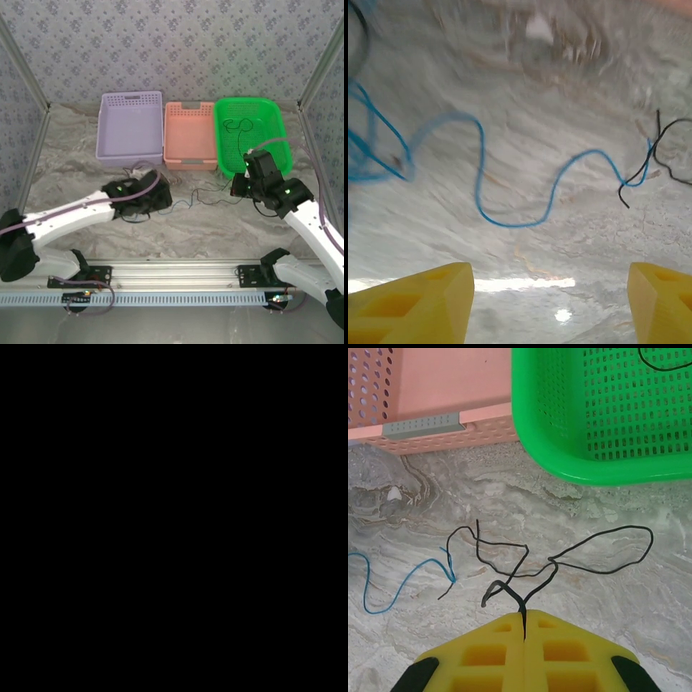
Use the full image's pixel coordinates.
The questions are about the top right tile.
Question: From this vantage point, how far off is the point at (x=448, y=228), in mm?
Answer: About 192 mm

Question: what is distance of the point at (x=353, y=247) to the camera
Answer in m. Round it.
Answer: About 0.18 m

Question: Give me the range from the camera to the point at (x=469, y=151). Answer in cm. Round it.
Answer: About 19 cm

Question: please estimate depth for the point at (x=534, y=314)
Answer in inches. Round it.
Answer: About 8 in

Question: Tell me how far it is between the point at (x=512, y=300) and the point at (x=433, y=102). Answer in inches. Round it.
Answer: About 6 in

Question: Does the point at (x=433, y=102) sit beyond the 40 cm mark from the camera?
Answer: No

